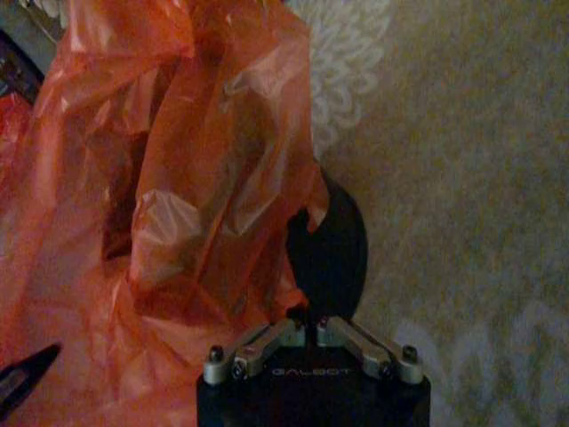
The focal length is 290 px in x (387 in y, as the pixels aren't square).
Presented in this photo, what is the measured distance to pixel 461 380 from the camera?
304 millimetres

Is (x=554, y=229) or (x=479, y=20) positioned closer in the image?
(x=554, y=229)

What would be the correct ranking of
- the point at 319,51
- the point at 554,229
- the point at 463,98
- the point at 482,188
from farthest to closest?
the point at 319,51, the point at 463,98, the point at 482,188, the point at 554,229

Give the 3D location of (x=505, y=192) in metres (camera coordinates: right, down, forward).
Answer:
(0.251, -0.024, 0.330)

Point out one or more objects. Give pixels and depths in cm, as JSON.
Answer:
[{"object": "trash bin", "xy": [332, 259], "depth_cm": 39.6}]

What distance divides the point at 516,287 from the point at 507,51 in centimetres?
23.7

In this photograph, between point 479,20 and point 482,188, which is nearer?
point 482,188

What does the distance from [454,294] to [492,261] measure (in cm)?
4.7

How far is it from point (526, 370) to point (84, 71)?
439 millimetres

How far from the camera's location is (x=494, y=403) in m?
0.283

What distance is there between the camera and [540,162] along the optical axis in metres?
0.318

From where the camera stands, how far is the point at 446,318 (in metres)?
0.329

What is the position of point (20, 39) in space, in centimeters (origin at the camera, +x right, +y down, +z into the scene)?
(-60.7, -30.8, 65.9)

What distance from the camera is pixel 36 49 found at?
26.56 inches

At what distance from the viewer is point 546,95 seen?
0.335m

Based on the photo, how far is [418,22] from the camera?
481mm

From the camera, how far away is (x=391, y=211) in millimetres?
409

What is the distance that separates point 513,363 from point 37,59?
39.13 inches
